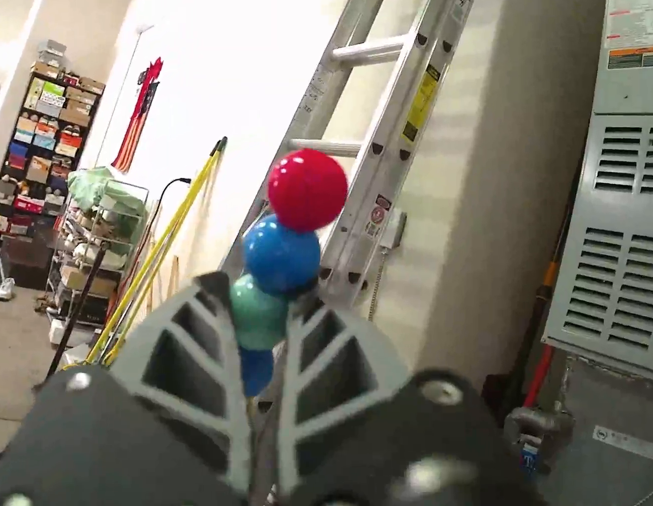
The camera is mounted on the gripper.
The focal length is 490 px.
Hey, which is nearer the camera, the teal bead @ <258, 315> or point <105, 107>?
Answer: The teal bead @ <258, 315> sits closer.
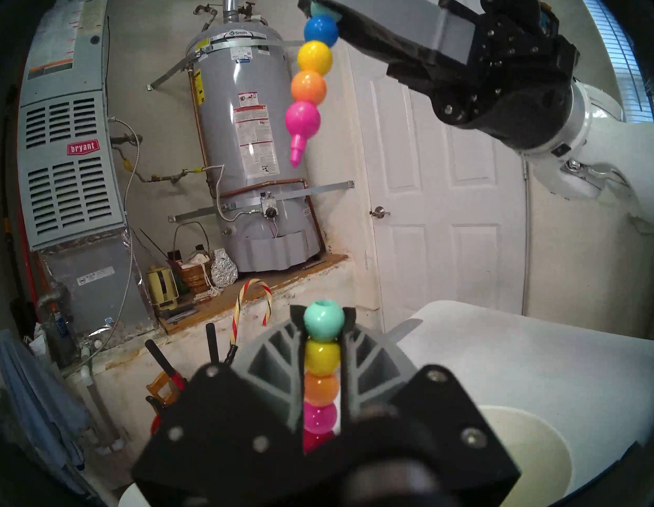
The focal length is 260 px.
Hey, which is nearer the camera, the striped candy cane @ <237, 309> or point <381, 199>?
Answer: The striped candy cane @ <237, 309> sits closer.
